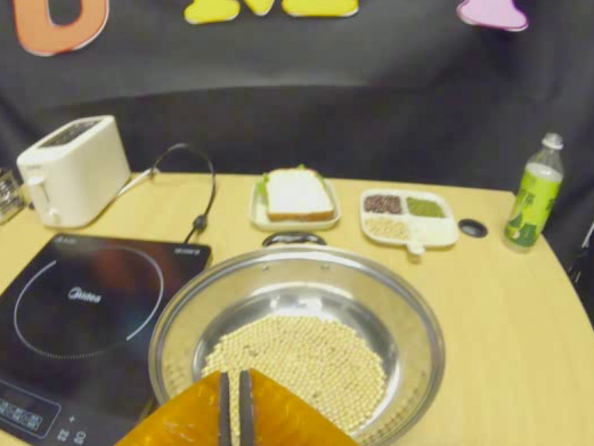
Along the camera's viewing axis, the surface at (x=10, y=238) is 0.533m out.
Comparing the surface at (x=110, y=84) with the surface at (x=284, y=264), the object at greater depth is the surface at (x=110, y=84).
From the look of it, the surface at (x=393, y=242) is 0.547m from the camera.
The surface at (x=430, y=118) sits 0.758m from the camera.
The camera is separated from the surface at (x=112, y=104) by 0.726m.
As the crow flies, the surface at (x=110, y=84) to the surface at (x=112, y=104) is 0.054m.
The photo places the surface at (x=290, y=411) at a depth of 0.109m.
